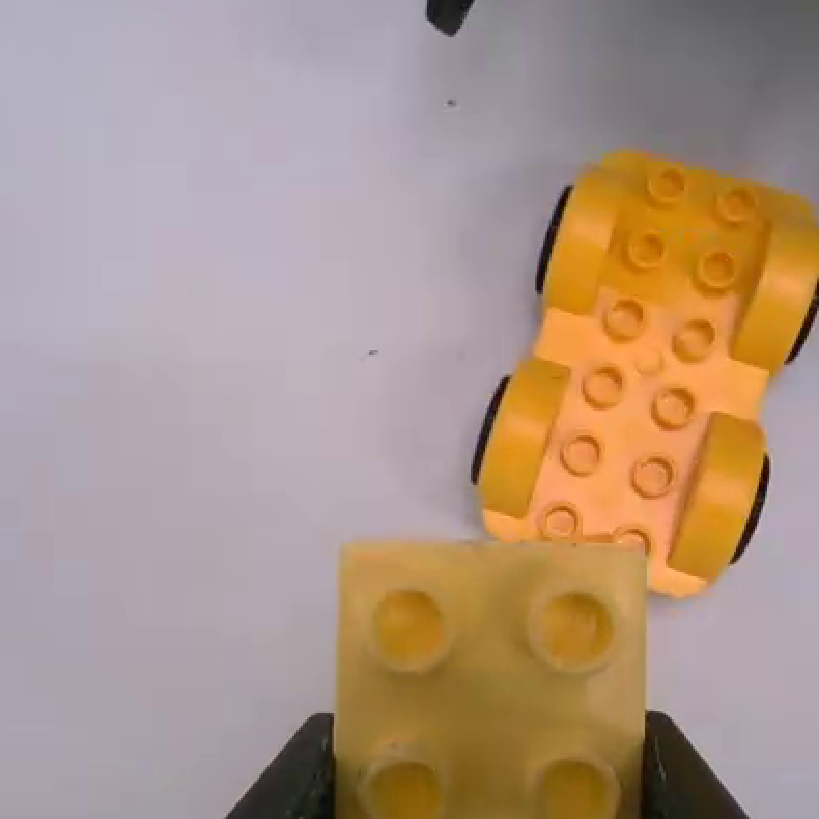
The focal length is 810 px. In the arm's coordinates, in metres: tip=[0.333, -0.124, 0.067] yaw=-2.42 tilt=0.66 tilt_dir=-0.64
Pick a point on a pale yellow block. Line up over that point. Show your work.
Pale yellow block: pixel (490, 658)
Spot straight below the gripper: (473, 761)
Error right in the picture: about 0.004 m
Error up in the picture: about 0.012 m
Picture right, in the arm's axes = (cos(yaw), sin(yaw)) = (cos(-2.42), sin(-2.42)) = (-0.751, -0.661)
Picture up, in the arm's axes = (-sin(yaw), cos(yaw)) = (0.661, -0.751)
Move = error right * picture right + error up * picture up = 0.004 * (-0.751, -0.661) + 0.012 * (0.661, -0.751) = (0.005, -0.012) m
Target = tip + move = (0.333, -0.124) + (0.005, -0.012) = (0.338, -0.136) m
Distance to move = sqrt(0.005^2 + (-0.012)^2) = 0.013 m
Lined up already (within 0.02 m)? 0.013 < 0.02, so yes
